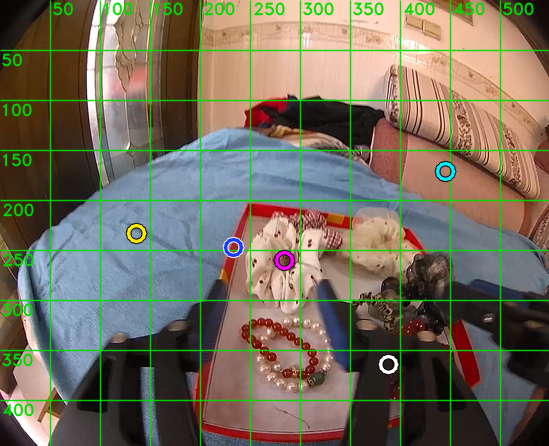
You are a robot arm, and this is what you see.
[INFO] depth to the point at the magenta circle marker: 20 centimeters
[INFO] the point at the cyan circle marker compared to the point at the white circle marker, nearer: The point at the white circle marker
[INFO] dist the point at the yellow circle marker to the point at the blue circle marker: 15 centimeters
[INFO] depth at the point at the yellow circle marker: 25 centimeters
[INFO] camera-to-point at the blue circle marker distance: 22 centimeters
